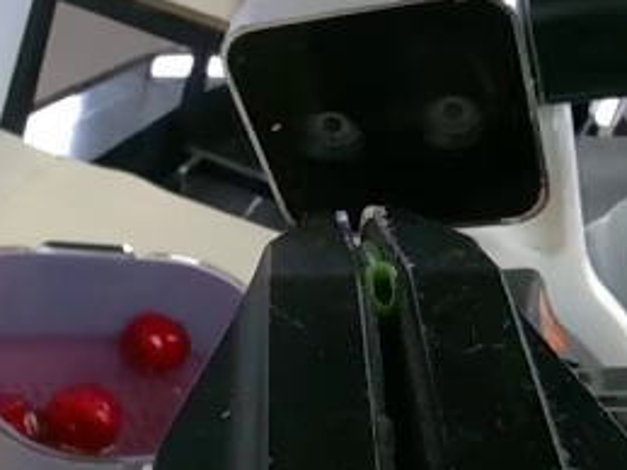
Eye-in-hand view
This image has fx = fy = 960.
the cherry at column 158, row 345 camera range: 45.1 centimetres
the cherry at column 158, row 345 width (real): 3.2 centimetres
